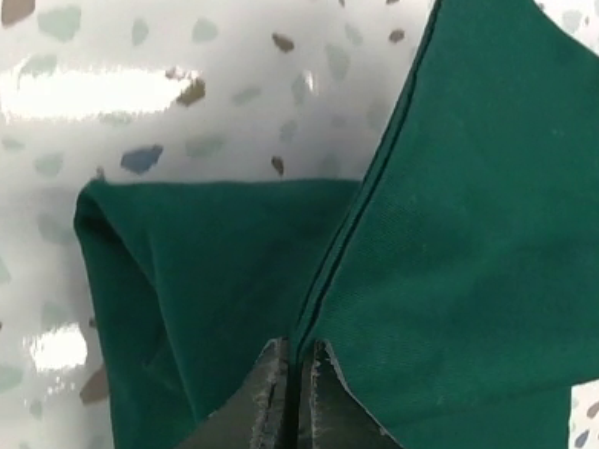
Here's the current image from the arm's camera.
(1) Give the depth of the spot at (x=290, y=190) relative to the camera. (in centimeters)
Solution: 28.5
(2) What is the depth value of the spot at (x=150, y=408) in centimeters?
Solution: 24.9
(3) Which one's further back, the spot at (x=118, y=276) or the spot at (x=248, y=428)?
Solution: spot at (x=118, y=276)
(4) How far does the spot at (x=489, y=350) lie from the point of view of this shot in centimeters?
Solution: 20.9
(5) Estimate the camera's range to the spot at (x=584, y=313). (in centimeters)
Solution: 22.0
(6) How far is it from the spot at (x=584, y=313) over to the spot at (x=290, y=190) in centimeters?
Solution: 14.0
(7) what is distance of the spot at (x=495, y=112) to the camera
(in centimeters)
Solution: 21.9
